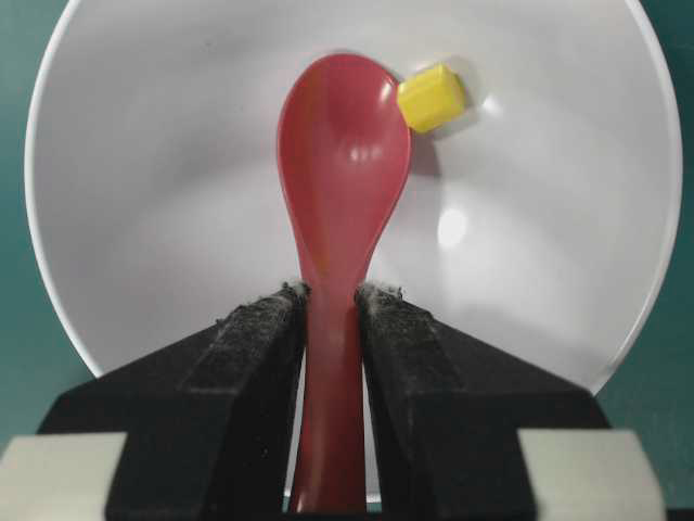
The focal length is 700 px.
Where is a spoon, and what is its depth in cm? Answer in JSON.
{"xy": [343, 135], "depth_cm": 18.8}
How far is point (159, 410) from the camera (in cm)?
8.2
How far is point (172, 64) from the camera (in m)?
0.188
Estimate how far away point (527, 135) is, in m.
0.181
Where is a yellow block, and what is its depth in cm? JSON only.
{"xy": [432, 97], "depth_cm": 18.4}
